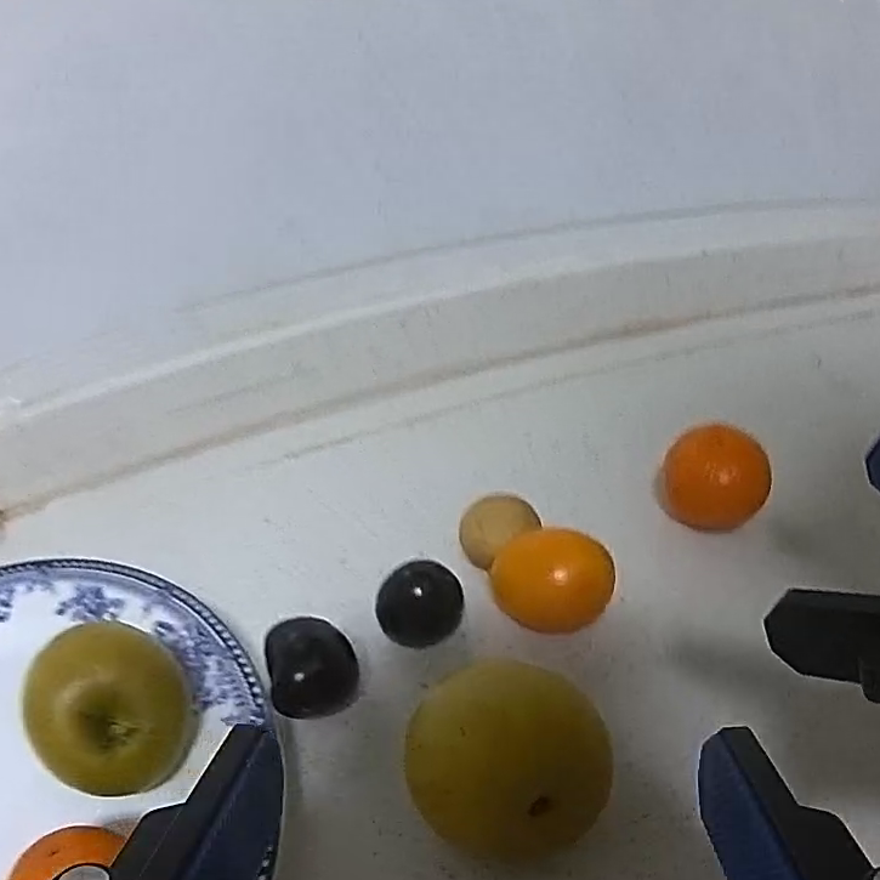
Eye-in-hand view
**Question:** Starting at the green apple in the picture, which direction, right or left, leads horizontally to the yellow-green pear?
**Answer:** right

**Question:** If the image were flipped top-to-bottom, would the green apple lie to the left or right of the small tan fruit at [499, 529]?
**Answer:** left

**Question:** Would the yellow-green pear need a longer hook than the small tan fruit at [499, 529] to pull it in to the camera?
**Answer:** no

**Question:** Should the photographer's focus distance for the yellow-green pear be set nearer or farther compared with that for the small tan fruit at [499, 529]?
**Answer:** nearer

